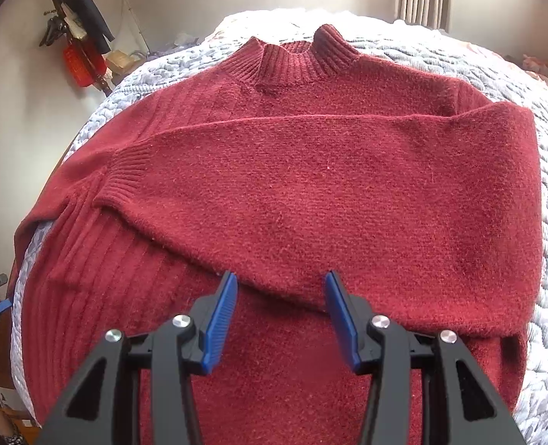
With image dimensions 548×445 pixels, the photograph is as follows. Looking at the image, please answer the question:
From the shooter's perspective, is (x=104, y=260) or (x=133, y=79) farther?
(x=133, y=79)

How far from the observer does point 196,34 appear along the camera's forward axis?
1.519m

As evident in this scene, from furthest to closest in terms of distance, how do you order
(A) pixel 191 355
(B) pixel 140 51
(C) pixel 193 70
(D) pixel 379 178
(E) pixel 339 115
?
(B) pixel 140 51 > (C) pixel 193 70 > (E) pixel 339 115 > (D) pixel 379 178 > (A) pixel 191 355

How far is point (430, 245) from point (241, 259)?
0.374 ft

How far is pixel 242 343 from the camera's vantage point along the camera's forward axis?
126 millimetres

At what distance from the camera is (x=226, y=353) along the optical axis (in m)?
0.126

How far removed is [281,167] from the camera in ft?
0.539

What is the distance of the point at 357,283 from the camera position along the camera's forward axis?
11.9cm

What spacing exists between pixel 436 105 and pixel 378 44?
0.110 meters

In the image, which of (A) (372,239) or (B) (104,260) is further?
(B) (104,260)

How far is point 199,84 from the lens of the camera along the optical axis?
23.8 centimetres

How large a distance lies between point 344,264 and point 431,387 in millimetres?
83

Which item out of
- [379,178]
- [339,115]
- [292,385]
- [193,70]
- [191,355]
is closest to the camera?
[191,355]

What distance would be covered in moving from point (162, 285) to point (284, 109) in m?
0.173

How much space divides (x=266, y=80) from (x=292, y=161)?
106 millimetres

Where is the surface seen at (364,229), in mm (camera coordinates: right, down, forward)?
(52, 4, 131)

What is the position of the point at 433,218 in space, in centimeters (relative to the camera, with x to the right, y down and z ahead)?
(9.6, -0.2, 11.9)

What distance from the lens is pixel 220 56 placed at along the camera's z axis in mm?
285

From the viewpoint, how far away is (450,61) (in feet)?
0.503

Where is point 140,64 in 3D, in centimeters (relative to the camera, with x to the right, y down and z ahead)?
(-127.9, -147.3, 159.8)

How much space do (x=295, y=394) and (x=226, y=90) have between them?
0.879 ft

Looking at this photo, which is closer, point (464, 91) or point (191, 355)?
point (191, 355)

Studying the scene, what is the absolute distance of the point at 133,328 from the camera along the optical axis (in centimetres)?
14.1
